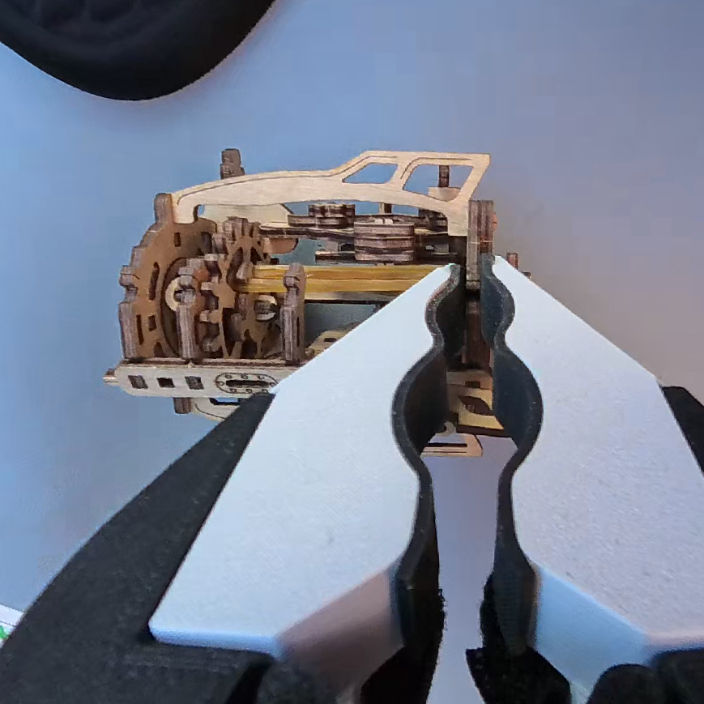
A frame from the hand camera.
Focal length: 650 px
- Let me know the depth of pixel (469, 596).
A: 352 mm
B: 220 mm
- B: 220 mm
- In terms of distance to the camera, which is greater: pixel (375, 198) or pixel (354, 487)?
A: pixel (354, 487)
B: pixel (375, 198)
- B: pixel (375, 198)
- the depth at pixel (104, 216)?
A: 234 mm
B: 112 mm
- A: 234 mm
